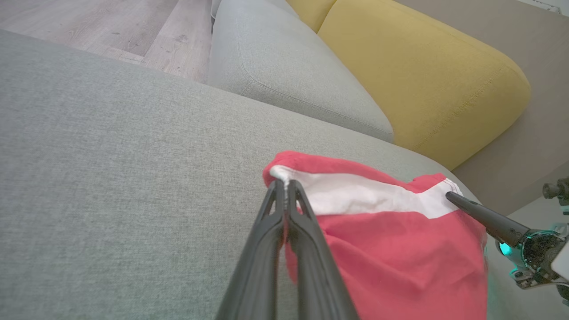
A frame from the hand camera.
Give the depth of the spot at [437, 80] relative to the camera. Report lengths in inches.
26.7
What's the depth to the yellow cushion at [422, 75] (inches)?
28.4
Okay, the spot at [178, 132] versus the spot at [475, 218]: which one's closer to the camera?
spot at [178, 132]
Measure the yellow cushion at [422, 75] to the spot at [183, 282], straight line. Report lengths in inches.
34.8
Guess how far the spot at [478, 160] is from the lens. Report lengths in inches.
31.2
Check: the spot at [196, 285] nearer than 10 inches to camera? True or false?
true
Please report the distance between the lens and the spot at [402, 222]. Report lengths in inches.
7.7
the camera and the spot at [183, 282] more than 9 inches apart? True or false?
false
